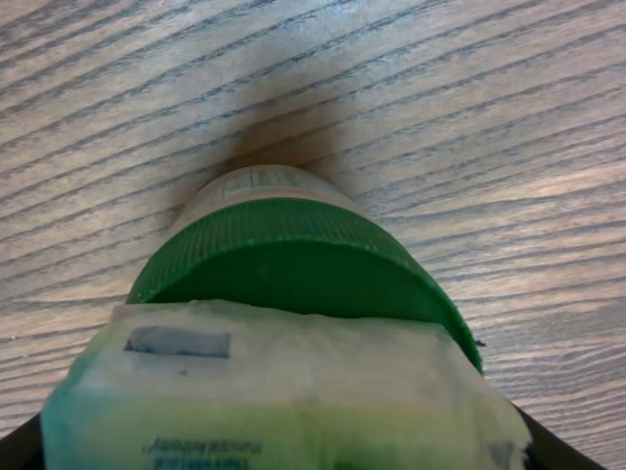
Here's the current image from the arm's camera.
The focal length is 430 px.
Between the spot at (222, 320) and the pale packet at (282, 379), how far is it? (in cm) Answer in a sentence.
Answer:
The real-world distance between the pale packet at (282, 379) and the spot at (222, 320) is approximately 1.3 cm.
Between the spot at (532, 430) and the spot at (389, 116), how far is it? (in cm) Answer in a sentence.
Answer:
The real-world distance between the spot at (389, 116) and the spot at (532, 430) is approximately 9.9 cm.
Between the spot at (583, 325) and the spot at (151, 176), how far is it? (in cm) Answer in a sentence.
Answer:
The real-world distance between the spot at (151, 176) and the spot at (583, 325) is approximately 16.9 cm.
